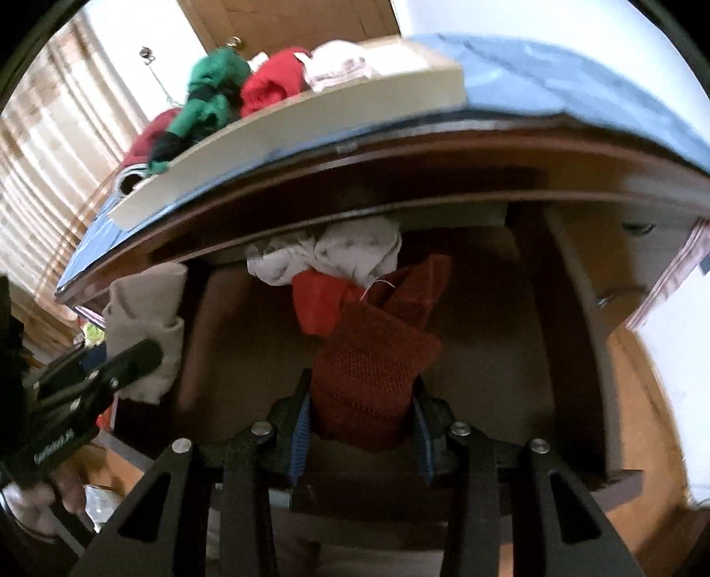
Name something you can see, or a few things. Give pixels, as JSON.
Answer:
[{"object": "dark red mesh-weave garment", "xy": [370, 377]}]

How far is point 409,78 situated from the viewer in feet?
0.35

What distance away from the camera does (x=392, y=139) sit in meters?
0.12

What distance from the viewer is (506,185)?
14.3 cm

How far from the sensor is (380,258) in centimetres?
21.1

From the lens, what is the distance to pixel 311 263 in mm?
239

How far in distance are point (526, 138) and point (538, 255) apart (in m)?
0.12

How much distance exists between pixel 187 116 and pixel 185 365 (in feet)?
0.89

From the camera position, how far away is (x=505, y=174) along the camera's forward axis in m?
0.13

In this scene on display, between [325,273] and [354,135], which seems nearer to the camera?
[354,135]

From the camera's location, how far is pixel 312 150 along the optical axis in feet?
0.44

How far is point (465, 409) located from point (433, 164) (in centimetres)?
16.9

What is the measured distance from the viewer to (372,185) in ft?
0.50

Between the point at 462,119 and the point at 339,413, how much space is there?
6.02 inches

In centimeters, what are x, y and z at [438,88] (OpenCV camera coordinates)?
(4.6, -11.9, 11.1)

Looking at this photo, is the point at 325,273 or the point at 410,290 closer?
the point at 410,290

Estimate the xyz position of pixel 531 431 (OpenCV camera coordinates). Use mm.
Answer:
(131, 94, 156)

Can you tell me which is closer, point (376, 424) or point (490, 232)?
point (376, 424)
